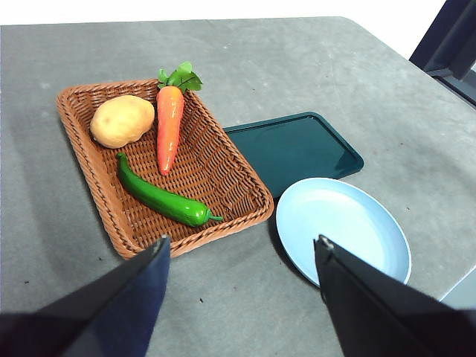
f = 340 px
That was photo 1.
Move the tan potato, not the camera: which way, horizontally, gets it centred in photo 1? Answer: right
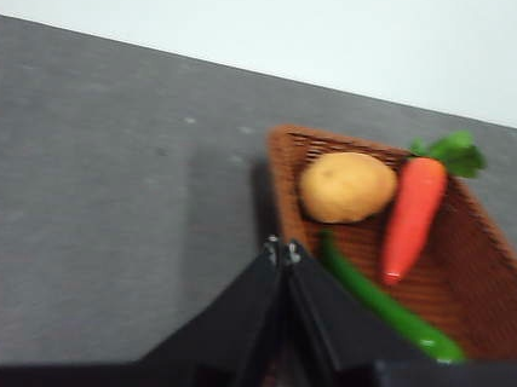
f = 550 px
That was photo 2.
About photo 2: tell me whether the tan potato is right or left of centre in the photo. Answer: right
